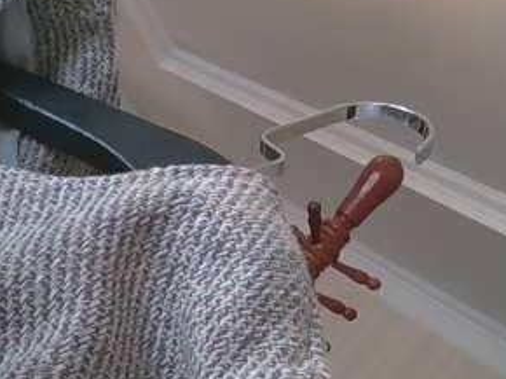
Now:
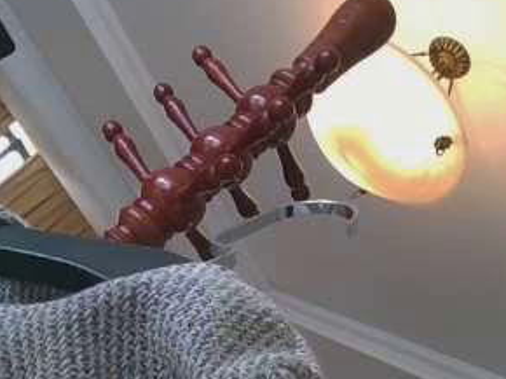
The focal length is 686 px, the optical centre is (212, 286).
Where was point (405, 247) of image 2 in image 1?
[311, 5]
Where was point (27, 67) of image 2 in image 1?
out of view
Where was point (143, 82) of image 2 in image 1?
out of view
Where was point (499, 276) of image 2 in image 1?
[401, 41]
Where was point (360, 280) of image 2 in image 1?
[264, 40]
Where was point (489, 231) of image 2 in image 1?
out of view
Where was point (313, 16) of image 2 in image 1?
out of view
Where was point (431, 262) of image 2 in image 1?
[336, 23]
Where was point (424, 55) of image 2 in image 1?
out of view
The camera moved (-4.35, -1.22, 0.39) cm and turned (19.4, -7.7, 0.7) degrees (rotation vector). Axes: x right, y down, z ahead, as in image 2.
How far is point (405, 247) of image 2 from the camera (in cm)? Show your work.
In image 1: (311, 5)
Lens distortion: small
Without the rotation = (311, 5) rotated by (-19.4, 7.7, -0.7) degrees = (395, 246)
Shift in x = 395 - 405 = -10 px
Pixels from centre = 395 - 212 = 183 px
Depth = (focal length × move right - pixels from centre × move ahead) / shift = (686 × (-4.35) - 183 × 0.39) / (-10) = (-2984.1 - 71.37) / (-10) = -3055.47 / (-10) = 305.5 cm
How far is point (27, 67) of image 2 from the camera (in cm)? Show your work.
In image 1: out of view, so can't triangulate
Depth ≈ 429.0 cm
